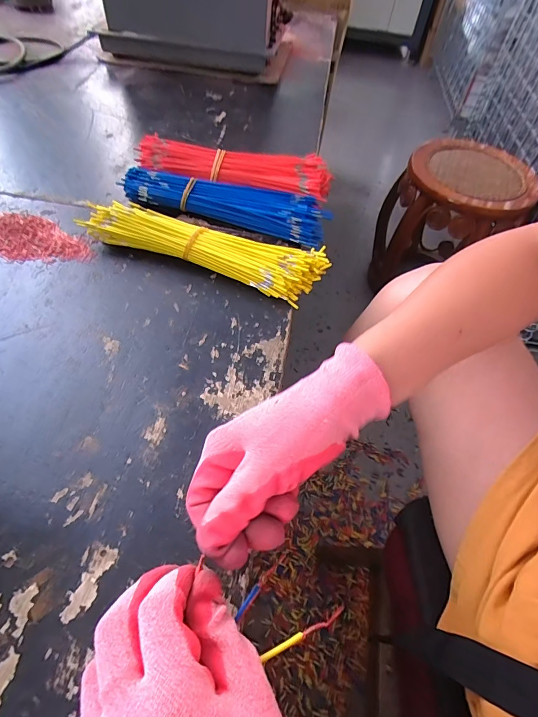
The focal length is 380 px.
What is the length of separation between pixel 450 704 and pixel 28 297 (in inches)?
22.60

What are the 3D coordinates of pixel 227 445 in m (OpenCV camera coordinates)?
(-0.024, 0.051, 0.225)

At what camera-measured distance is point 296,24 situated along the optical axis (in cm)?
88.2

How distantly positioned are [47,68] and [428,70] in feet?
7.391

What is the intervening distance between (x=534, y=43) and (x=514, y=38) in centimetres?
10.5

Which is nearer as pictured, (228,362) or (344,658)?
(228,362)

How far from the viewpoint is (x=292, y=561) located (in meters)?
0.755

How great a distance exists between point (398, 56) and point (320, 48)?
187.3 cm

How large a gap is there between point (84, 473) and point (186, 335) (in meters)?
0.149

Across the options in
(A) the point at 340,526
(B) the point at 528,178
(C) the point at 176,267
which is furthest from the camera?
(B) the point at 528,178

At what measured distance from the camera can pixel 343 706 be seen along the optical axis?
648mm

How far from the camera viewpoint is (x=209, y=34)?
67.4 centimetres

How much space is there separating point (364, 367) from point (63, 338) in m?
0.287

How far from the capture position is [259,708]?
0.540 feet

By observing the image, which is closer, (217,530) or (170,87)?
(217,530)

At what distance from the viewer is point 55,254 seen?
0.422 metres

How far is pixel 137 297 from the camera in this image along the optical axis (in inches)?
15.52

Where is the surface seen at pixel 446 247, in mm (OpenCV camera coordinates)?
(600, -375, 1285)

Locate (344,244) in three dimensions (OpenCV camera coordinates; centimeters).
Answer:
(25.5, -38.4, 128.6)

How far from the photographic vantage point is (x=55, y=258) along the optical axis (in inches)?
16.51

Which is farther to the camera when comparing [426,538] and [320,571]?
[320,571]

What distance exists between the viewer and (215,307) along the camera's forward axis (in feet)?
1.290

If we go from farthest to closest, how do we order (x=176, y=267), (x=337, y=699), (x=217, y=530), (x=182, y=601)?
(x=337, y=699), (x=176, y=267), (x=217, y=530), (x=182, y=601)
